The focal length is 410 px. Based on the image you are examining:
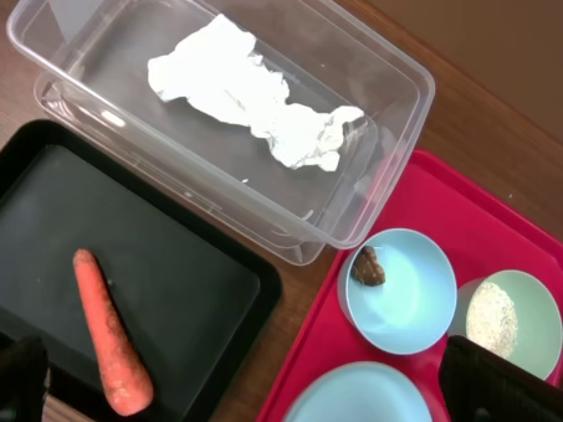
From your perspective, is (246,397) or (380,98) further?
(380,98)

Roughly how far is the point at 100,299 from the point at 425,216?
35.6 cm

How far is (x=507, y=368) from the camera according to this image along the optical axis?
0.259 ft

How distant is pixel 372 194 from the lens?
13.78 inches

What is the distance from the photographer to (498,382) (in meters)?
0.08

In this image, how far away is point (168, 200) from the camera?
37.4 cm

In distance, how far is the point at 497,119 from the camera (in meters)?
0.53

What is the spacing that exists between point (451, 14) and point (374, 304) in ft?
1.08

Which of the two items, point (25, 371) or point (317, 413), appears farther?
point (317, 413)

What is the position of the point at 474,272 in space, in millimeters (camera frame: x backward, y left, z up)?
(-482, -221, -71)

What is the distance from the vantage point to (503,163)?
0.52 metres

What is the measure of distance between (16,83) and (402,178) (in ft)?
1.35

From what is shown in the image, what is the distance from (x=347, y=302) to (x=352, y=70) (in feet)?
0.74

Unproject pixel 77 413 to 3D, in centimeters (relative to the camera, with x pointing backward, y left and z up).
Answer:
(-33.2, 17.7, -17.6)

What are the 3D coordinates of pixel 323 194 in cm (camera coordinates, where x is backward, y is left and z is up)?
(-43.5, -4.4, 1.8)

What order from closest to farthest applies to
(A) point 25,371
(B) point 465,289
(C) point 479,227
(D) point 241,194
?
(A) point 25,371, (D) point 241,194, (B) point 465,289, (C) point 479,227

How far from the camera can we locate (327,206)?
0.43 m

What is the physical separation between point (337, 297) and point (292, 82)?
237mm

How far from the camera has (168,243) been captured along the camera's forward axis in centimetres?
38.2

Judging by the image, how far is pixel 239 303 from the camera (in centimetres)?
39.4

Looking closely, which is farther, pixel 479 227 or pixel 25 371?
pixel 479 227

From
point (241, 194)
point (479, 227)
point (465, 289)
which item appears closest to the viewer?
point (241, 194)

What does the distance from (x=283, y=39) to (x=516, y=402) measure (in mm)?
401
